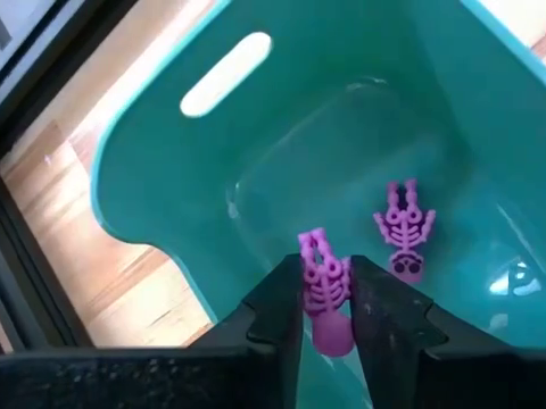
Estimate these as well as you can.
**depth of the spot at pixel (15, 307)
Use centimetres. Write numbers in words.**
Seventeen centimetres

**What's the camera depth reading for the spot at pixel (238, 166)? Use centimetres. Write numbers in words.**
Fourteen centimetres

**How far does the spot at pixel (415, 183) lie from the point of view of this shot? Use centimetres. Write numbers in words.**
Twelve centimetres

